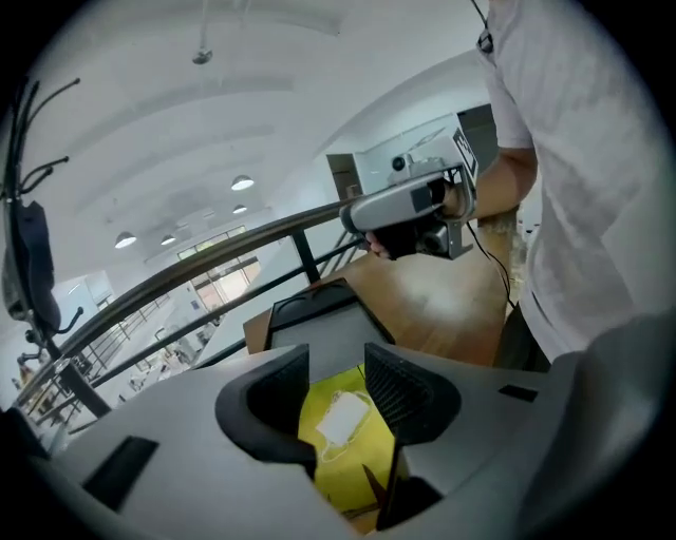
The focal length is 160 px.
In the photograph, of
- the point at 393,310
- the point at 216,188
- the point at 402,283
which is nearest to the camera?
the point at 393,310

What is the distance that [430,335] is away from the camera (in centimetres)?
24.1

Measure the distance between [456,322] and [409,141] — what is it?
5084mm

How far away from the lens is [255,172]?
512.4 cm

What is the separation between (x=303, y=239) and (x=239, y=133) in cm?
491.8

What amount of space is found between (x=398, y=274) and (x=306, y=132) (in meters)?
4.27

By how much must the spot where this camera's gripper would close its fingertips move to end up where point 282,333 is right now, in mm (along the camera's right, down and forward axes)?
(-110, 64, 157)

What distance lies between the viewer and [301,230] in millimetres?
622

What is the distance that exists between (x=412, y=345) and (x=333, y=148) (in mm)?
5038

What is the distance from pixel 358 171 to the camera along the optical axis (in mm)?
4653

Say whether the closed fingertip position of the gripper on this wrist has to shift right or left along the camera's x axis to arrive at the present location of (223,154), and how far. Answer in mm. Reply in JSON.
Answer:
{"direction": "left", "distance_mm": 3425}

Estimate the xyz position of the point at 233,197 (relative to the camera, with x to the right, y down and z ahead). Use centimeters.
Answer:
(-433.1, -294.2, 555.5)

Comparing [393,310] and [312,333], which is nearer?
[312,333]

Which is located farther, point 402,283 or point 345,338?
point 402,283

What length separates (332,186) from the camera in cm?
414.3

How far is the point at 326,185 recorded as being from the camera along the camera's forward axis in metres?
4.08

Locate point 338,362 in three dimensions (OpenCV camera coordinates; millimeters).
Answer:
(-1, 134, 209)

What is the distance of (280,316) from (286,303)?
0.160ft

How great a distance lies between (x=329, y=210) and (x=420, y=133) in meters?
4.62

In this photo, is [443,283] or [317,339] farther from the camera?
[443,283]

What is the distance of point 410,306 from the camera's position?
330 millimetres

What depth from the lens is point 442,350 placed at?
8.13 inches

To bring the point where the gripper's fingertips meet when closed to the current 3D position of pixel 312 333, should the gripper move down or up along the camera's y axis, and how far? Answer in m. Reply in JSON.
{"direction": "down", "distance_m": 0.057}

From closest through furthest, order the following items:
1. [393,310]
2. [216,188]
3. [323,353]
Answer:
[323,353] → [393,310] → [216,188]

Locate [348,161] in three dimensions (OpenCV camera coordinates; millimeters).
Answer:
(281, -3501, 4627)

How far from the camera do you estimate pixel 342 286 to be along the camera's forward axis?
1.160 feet

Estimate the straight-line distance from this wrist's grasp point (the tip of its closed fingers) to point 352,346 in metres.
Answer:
0.13
